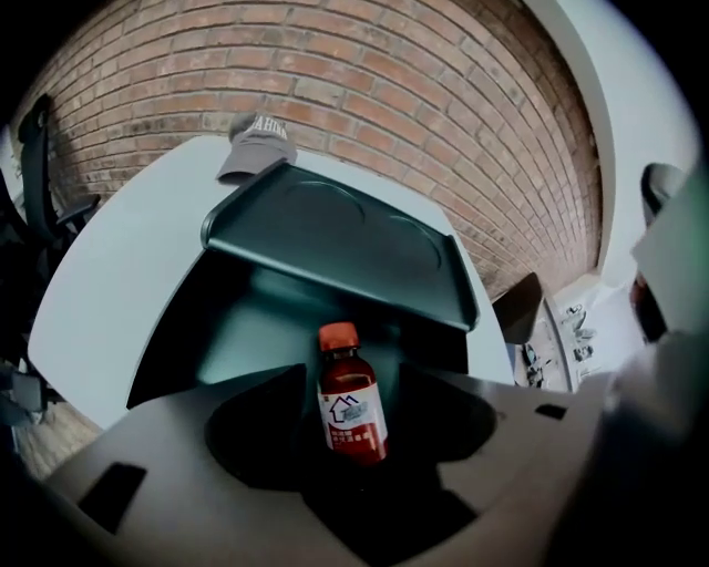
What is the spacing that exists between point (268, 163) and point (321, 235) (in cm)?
18.7

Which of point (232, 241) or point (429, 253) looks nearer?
point (232, 241)

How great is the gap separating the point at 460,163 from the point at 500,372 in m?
0.571

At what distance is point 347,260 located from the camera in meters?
0.128

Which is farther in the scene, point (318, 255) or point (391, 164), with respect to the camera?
point (391, 164)

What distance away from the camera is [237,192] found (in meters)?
0.105

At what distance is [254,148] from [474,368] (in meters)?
0.486

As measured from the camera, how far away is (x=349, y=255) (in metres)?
0.133

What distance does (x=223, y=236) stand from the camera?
0.311ft

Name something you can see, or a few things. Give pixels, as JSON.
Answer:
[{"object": "small brown bottle", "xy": [351, 404]}]

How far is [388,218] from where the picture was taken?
18.9cm

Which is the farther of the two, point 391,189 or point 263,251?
point 391,189

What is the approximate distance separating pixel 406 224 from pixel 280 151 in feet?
0.779

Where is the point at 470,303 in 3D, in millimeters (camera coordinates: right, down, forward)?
(121, 21, 154)

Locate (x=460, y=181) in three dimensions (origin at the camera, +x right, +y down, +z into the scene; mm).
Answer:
(353, -347, 454)

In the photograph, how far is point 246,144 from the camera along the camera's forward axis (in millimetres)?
198

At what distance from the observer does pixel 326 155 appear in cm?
39.7

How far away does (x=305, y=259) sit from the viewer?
0.370ft
